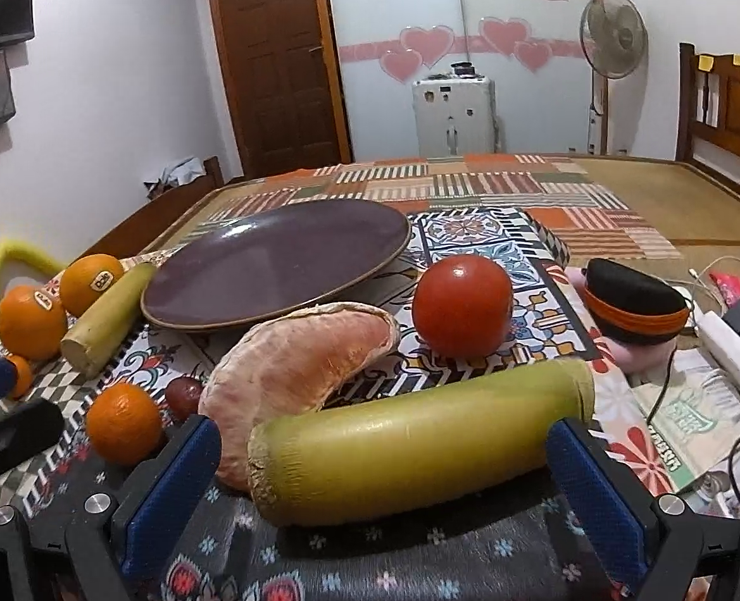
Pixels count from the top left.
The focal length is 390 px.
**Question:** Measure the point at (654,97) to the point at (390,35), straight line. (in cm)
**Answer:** 137.0 cm

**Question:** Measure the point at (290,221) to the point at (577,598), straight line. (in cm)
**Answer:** 32.7 cm

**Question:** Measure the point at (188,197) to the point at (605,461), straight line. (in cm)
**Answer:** 137.6 cm

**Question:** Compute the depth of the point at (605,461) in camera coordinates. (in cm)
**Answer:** 7.6 cm

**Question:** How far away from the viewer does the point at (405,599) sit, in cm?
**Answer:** 9.0 cm

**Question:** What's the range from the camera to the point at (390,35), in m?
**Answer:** 1.738 m

